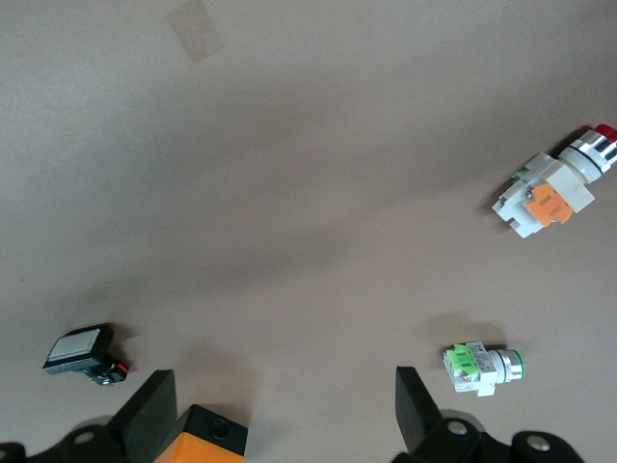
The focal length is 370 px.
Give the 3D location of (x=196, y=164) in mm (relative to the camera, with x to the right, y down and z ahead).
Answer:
(-81, -50, 262)

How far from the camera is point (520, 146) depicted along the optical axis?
25.4 centimetres

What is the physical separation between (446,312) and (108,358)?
12.27 inches

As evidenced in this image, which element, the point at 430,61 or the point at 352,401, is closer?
the point at 430,61

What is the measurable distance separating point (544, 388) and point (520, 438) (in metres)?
0.343

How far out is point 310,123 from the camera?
9.75 inches

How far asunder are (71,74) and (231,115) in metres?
0.102

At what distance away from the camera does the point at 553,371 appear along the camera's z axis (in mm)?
362

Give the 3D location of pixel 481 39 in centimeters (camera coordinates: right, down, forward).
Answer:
(10.2, -11.8, 22.3)

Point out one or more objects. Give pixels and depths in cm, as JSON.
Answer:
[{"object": "orange box", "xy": [193, 449], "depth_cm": 35.2}, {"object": "white cap", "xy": [83, 351], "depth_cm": 31.3}, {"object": "green-capped white button", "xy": [481, 366], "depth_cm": 31.9}]

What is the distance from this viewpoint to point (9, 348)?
350mm

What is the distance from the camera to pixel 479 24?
219mm

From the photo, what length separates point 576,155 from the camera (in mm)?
238

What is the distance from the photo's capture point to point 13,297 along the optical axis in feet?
1.050

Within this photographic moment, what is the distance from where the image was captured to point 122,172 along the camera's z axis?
26.5 centimetres

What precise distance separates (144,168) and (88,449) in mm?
204

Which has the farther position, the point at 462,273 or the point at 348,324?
the point at 348,324

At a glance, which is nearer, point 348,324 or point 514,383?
point 348,324
